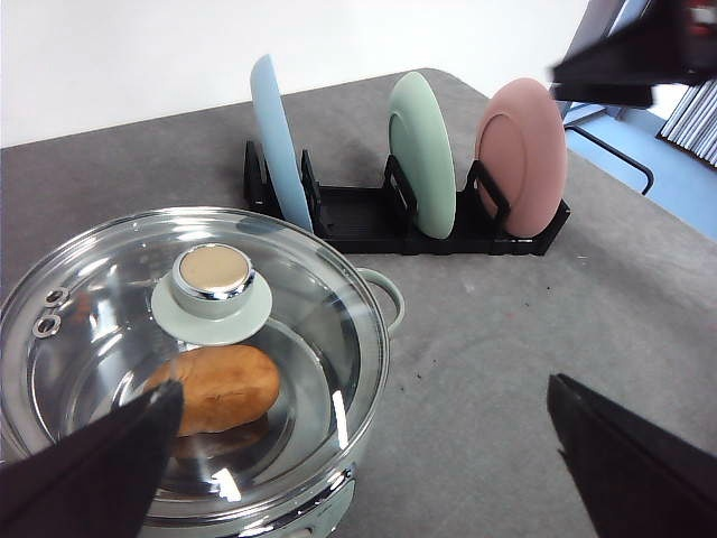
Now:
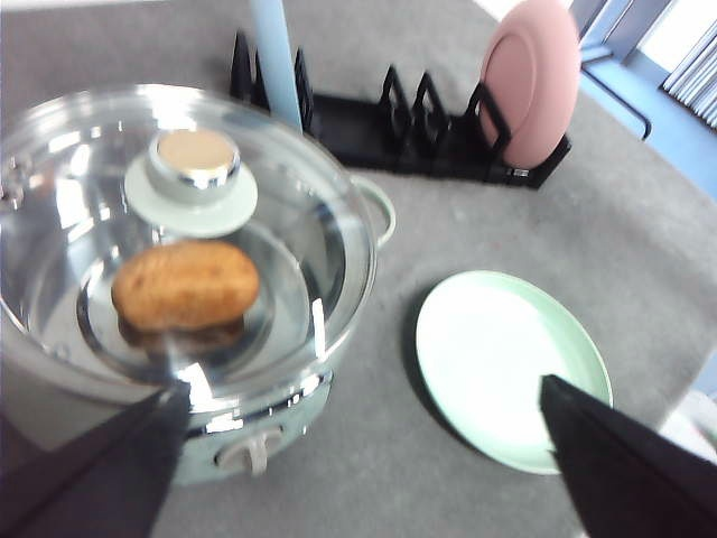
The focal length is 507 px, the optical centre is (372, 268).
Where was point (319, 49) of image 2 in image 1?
[323, 146]
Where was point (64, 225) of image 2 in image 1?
[95, 341]
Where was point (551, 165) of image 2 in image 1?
[554, 230]
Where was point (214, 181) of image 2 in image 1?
[232, 292]
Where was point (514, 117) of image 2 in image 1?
[511, 190]
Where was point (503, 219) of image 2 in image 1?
[513, 287]
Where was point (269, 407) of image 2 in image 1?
[297, 508]
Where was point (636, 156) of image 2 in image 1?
[639, 211]
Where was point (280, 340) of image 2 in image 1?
[304, 435]
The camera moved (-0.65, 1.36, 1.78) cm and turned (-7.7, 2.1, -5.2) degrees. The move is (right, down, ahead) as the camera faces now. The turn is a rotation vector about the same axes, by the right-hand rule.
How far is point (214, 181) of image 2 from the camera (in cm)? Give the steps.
Same point in image 1: (232, 292)
Lens distortion: small
Corrected for the turn = (232, 292) rotated by (7.7, -2.1, 5.2) degrees = (213, 210)
Disparity in y = 210 − 181 = 29 px
Pixels from centre = 210 − 268 = -58 px
Depth = (focal length × move down − pixels from centre × move ahead) / disparity = (507 × 1.36 − (-58) × 1.78) / 29 = (689.52 − (-103.24)) / 29 = 792.76 / 29 = 27.3 cm
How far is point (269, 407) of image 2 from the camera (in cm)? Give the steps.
Same point in image 1: (297, 508)
Lens distortion: small
Corrected for the turn = (297, 508) rotated by (7.7, -2.1, 5.2) degrees = (265, 422)
Disparity in y = 422 − 407 = 15 px
Pixels from centre = 422 − 268 = 154 px
Depth = (focal length × move down − pixels from centre × move ahead) / disparity = (507 × 1.36 − 154 × 1.78) / 15 = (689.52 − 274.12) / 15 = 415.4 / 15 = 27.7 cm
